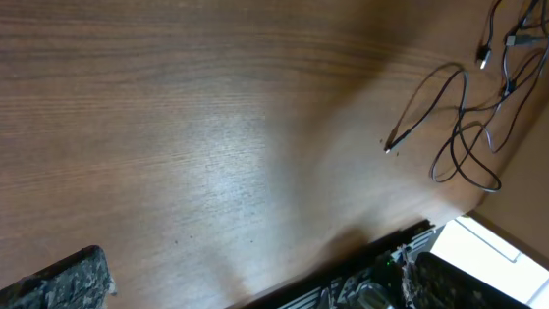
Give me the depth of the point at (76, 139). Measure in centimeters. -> That's 19 cm.
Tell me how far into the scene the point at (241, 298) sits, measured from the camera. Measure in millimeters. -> The depth is 407 mm.
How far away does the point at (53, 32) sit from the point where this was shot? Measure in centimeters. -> About 16 cm.
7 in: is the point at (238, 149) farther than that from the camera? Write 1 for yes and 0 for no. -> 1
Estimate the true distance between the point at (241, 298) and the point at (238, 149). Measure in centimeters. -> Roughly 23 cm.
